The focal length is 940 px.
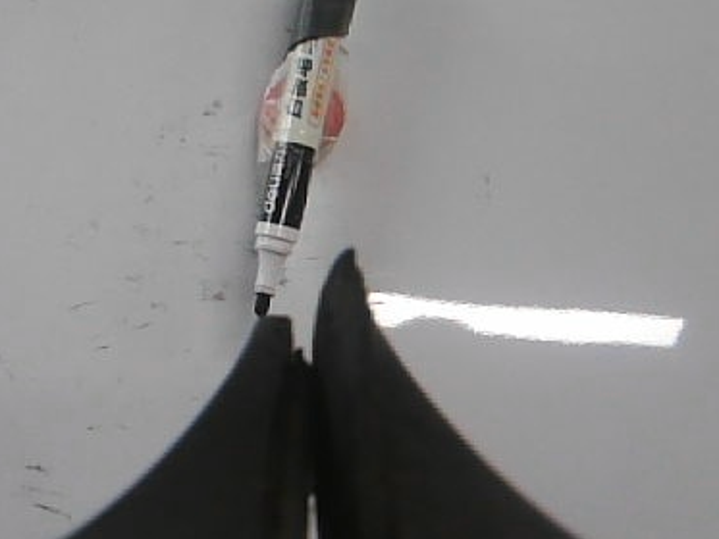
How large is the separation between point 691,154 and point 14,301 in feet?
0.804

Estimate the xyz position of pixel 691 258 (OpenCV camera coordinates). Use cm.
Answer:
(11.7, -0.4, 34.2)

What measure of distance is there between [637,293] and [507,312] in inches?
1.81

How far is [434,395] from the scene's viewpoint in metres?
0.333

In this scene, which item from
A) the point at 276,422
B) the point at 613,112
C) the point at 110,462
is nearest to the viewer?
the point at 276,422

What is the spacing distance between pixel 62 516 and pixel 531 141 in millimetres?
206

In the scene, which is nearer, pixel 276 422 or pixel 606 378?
pixel 276 422

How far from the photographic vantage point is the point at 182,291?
33.0 cm

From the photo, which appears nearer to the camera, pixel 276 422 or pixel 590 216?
pixel 276 422

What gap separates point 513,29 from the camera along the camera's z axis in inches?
13.59

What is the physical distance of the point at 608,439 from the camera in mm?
335

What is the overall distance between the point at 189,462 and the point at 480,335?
0.255 m

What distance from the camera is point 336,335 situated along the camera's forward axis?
0.112 m

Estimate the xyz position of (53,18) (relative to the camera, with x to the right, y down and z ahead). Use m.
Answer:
(-0.112, -0.092, 0.336)

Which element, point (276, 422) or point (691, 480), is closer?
point (276, 422)

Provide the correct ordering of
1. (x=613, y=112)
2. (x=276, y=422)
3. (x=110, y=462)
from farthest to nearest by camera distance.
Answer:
1. (x=613, y=112)
2. (x=110, y=462)
3. (x=276, y=422)

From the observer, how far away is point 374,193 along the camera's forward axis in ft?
1.108

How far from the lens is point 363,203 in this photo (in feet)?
1.106

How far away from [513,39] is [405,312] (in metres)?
0.108

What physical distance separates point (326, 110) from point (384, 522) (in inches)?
9.90

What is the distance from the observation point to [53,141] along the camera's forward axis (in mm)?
331

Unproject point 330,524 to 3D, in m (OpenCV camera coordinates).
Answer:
(-0.003, 0.026, 0.100)

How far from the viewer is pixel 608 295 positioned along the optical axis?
1.114 feet
